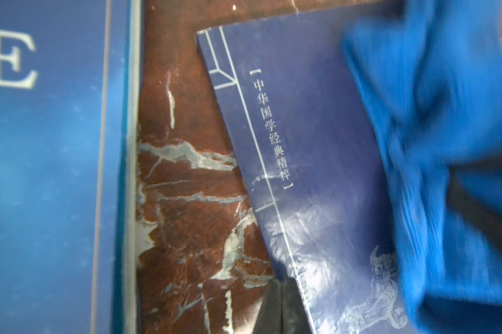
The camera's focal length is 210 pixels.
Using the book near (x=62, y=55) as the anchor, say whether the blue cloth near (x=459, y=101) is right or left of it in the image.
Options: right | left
right
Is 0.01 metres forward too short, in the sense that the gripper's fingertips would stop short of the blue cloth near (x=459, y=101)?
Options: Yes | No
Yes
